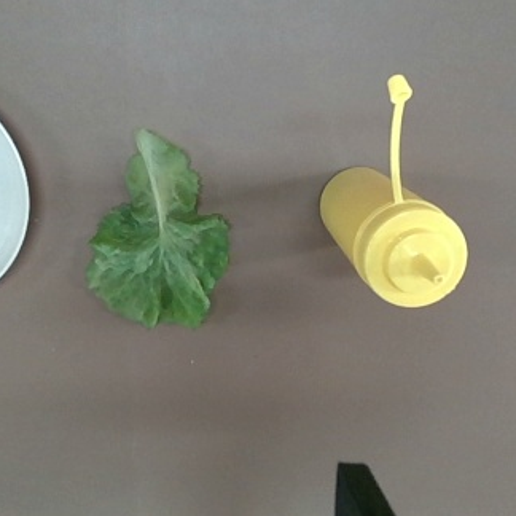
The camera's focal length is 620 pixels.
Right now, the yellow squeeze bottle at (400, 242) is 239 millimeters from the gripper tips.
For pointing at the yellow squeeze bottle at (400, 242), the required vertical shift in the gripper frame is up.
